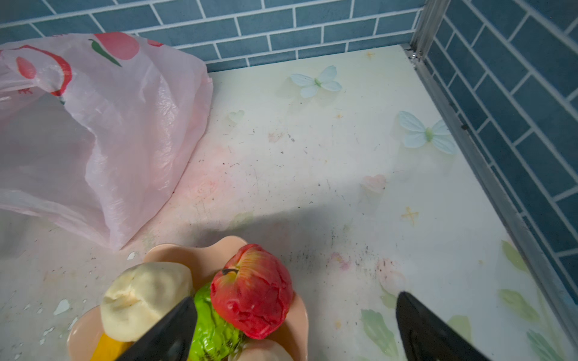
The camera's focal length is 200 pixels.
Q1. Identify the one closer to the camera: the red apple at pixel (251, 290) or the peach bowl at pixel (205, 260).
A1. The red apple is closer to the camera.

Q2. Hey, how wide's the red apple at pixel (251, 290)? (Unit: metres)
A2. It's about 0.070 m across.

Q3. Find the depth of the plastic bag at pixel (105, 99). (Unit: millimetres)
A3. It's roughly 240 mm from the lens.

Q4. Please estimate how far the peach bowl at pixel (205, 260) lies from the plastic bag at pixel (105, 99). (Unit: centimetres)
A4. Straight line: 21.5 cm.

